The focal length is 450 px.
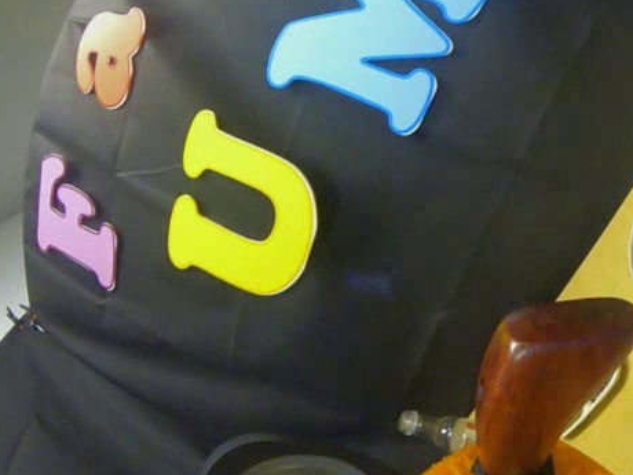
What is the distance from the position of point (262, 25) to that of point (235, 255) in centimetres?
47.8

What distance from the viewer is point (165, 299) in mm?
1002

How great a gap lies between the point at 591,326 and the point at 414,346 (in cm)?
78.3

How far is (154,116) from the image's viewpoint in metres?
0.86

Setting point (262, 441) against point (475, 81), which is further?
point (475, 81)

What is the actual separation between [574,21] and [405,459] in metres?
1.09

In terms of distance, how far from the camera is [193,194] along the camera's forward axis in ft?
2.86

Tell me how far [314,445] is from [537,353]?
41.2 centimetres

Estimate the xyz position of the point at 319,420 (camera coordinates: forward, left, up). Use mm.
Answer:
(964, 26, -471)

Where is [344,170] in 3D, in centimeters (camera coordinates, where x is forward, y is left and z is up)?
(73.9, -4.3, 12.6)

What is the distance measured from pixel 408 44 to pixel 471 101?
0.481 ft

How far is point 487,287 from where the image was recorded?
2.360 ft

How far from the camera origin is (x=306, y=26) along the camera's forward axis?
2.237ft

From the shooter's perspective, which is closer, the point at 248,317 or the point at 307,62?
the point at 307,62

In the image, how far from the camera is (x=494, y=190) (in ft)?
2.15

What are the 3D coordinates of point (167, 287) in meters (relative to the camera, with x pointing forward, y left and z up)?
(0.986, 0.359, -0.117)

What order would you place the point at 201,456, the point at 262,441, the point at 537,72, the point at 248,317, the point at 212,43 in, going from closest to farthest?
1. the point at 262,441
2. the point at 537,72
3. the point at 212,43
4. the point at 248,317
5. the point at 201,456

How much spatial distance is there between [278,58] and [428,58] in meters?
0.26

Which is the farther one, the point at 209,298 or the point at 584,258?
the point at 209,298

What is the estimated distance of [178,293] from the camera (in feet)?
3.21

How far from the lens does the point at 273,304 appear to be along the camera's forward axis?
0.88 metres

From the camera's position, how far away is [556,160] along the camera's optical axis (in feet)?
1.97

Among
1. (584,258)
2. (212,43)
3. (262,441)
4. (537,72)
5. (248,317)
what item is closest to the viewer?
(262,441)
